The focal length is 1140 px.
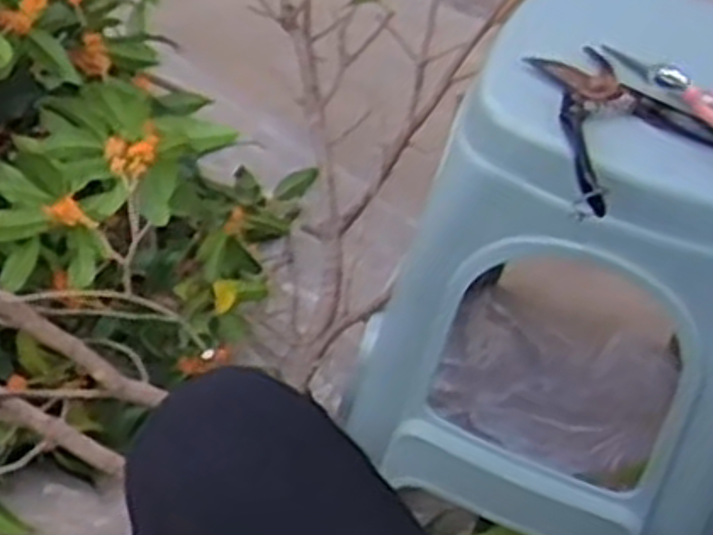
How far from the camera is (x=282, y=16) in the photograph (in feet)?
4.737

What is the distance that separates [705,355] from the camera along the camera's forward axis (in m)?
0.898

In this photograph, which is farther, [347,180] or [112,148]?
[347,180]

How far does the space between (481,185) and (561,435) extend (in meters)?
0.431

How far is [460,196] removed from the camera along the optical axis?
3.042ft

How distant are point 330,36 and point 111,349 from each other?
0.545 m

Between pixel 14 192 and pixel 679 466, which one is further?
pixel 14 192

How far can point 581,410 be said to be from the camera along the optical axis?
4.060 feet

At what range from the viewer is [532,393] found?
1.259 m

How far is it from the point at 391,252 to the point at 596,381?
37.1cm

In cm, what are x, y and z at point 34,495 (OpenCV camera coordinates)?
(-31.8, 22.5, 111.5)

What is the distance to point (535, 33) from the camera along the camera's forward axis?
935mm

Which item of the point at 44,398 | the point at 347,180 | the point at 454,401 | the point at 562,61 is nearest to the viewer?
the point at 562,61

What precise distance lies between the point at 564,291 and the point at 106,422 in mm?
595

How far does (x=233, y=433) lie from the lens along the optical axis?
58.0cm

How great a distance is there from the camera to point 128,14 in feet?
4.923

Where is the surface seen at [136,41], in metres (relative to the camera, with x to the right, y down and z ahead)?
(-0.292, -0.300, 1.504)

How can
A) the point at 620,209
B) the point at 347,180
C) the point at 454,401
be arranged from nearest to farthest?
the point at 620,209, the point at 454,401, the point at 347,180

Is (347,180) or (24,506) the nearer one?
(24,506)

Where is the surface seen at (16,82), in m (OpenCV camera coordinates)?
(-0.407, -0.222, 1.350)

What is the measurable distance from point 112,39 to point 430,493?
0.776 metres

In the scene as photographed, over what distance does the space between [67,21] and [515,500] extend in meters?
0.850

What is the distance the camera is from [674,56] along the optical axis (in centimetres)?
98.3
